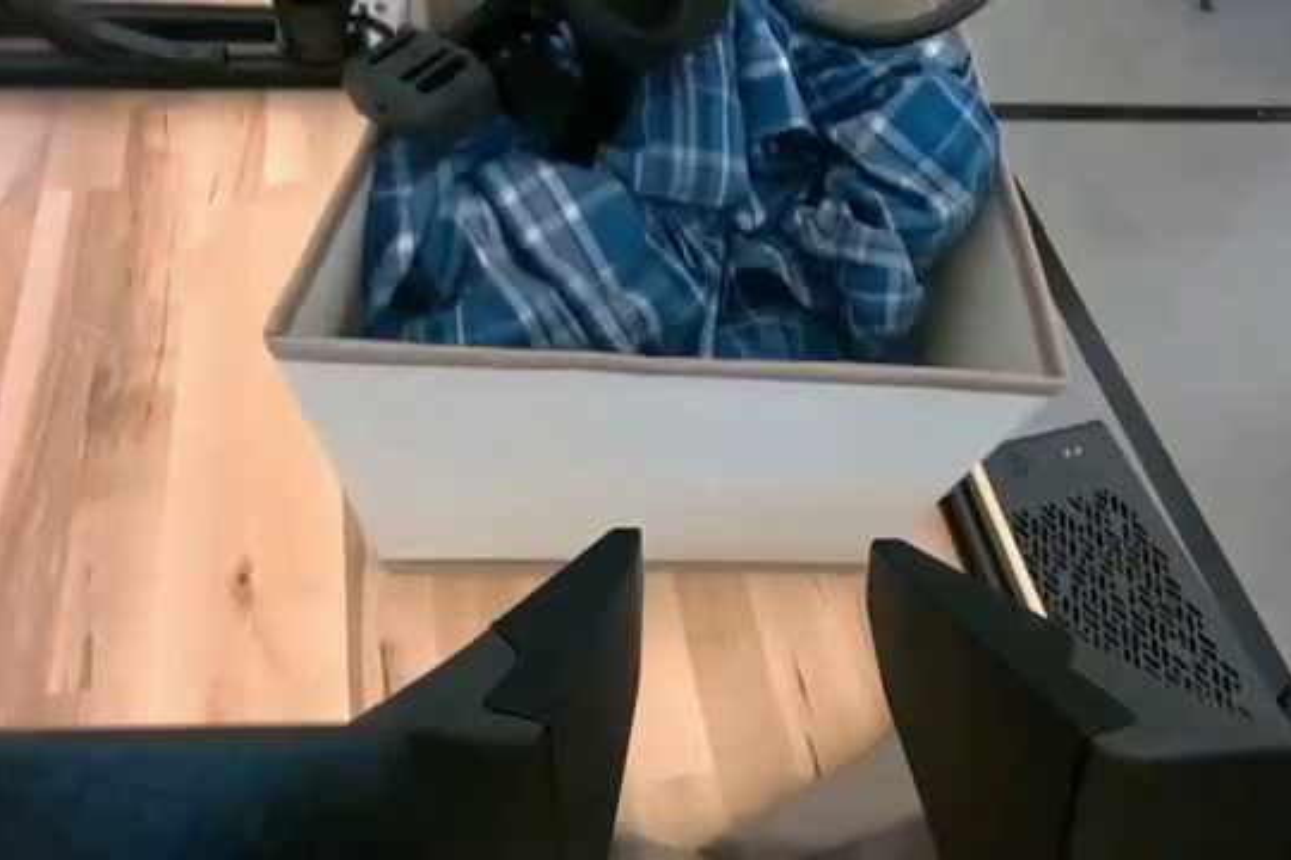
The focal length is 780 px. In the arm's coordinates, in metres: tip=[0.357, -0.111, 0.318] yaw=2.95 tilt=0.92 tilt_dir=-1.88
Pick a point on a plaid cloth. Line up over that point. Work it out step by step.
Plaid cloth: pixel (744, 237)
Where the gripper would land: (609, 810)
Offset right in the picture ~ 0.036 m
Offset up in the picture ~ 0.213 m
Picture right, in the arm's axes = (cos(yaw), sin(yaw)) = (cos(2.95), sin(2.95)) = (-0.982, 0.190)
Picture up, in the arm's axes = (-sin(yaw), cos(yaw)) = (-0.190, -0.982)
Move = offset right * picture right + offset up * picture up = 0.036 * (-0.982, 0.190) + 0.213 * (-0.190, -0.982) = (-0.076, -0.202) m
Goal = tip + move = (0.357, -0.111) + (-0.076, -0.202) = (0.281, -0.313) m
Distance to move = sqrt((-0.076)**2 + (-0.202)**2) = 0.216 m
Lined up to begin with (within 0.02 m)? 0.216 >= 0.02, so no
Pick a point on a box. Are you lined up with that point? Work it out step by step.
Box: pixel (505, 450)
Where the gripper would land: (609, 810)
Offset right in the picture ~ -0.059 m
Offset up in the picture ~ 0.123 m
Picture right, in the arm's axes = (cos(yaw), sin(yaw)) = (cos(2.95), sin(2.95)) = (-0.982, 0.190)
Picture up, in the arm's axes = (-sin(yaw), cos(yaw)) = (-0.190, -0.982)
Move = offset right * picture right + offset up * picture up = -0.059 * (-0.982, 0.190) + 0.123 * (-0.190, -0.982) = (0.035, -0.132) m
Goal = tip + move = (0.357, -0.111) + (0.035, -0.132) = (0.392, -0.243) m
Distance to move = sqrt(0.035**2 + (-0.132)**2) = 0.137 m
Lined up (within 0.02 m)? 0.137 >= 0.02, so no
